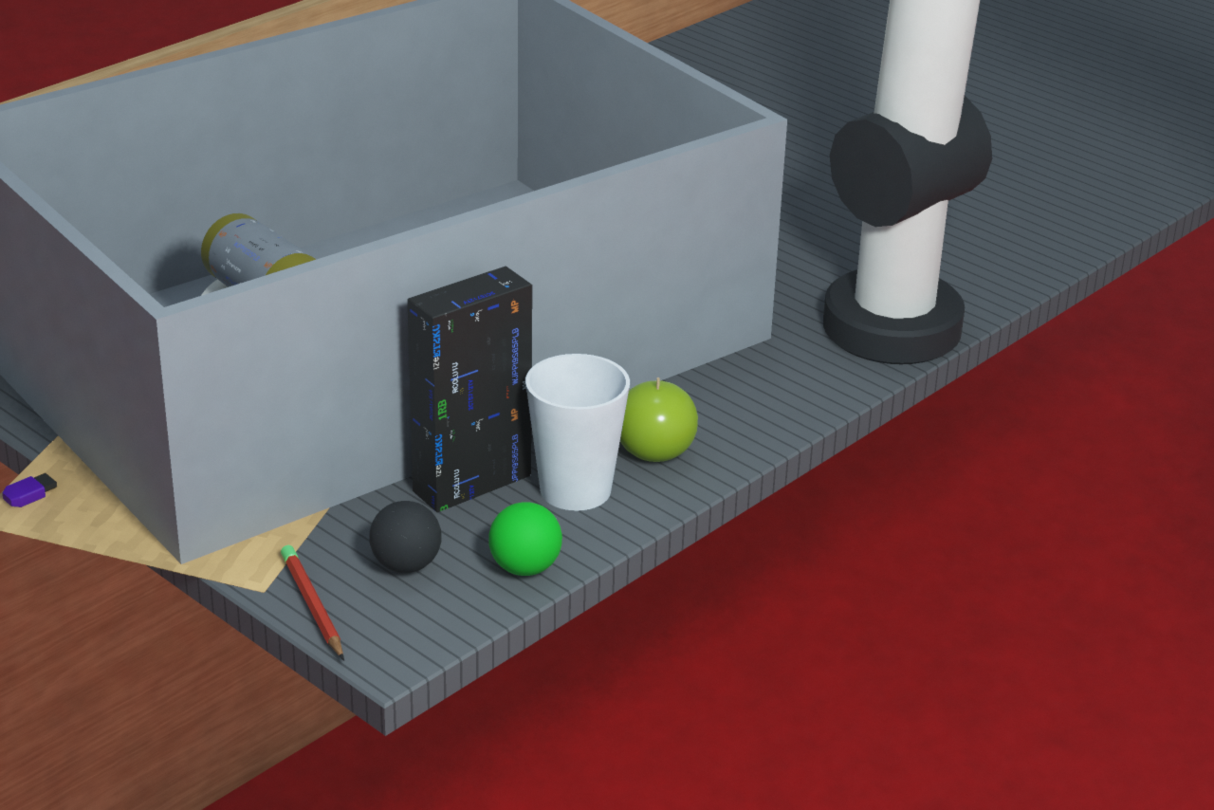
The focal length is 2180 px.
What is the range offset of the spot at (487, 88) behind the ball at (405, 536)?
A: 0.2 meters
B: 1.1 meters
C: 0.5 meters
C
Give me the range from the camera to the spot at (731, 491).
A: 0.5 meters
B: 1.2 meters
C: 0.7 meters
D: 1.8 meters
D
Give me the depth of the spot at (837, 206).
A: 0.4 meters
B: 0.7 meters
C: 2.2 meters
D: 1.2 meters
C
what is distance of the plug at (28, 489) to the camera
A: 0.9 meters
B: 1.7 meters
B
closest to cam between the spot at (158, 397) and the spot at (719, 119)?
A: the spot at (719, 119)
B: the spot at (158, 397)
B
how far the plug at (28, 489) from the ball at (405, 536)
A: 0.3 meters
B: 1.4 meters
C: 0.7 meters
A
i need the depth for the cup at (577, 432)
A: 2.6 meters
B: 1.7 meters
B
